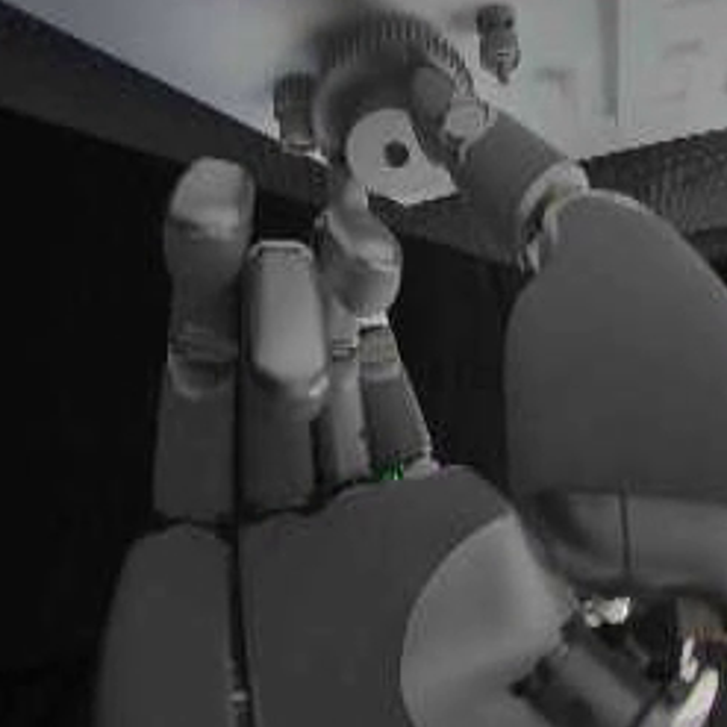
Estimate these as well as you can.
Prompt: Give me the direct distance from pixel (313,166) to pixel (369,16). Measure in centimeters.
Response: 12.6

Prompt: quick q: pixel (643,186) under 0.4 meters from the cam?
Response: Yes

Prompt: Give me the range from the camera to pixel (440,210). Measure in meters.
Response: 0.325

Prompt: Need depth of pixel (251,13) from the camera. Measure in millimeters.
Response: 104

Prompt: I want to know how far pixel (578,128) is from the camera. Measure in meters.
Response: 0.172

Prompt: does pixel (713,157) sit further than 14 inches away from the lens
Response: No

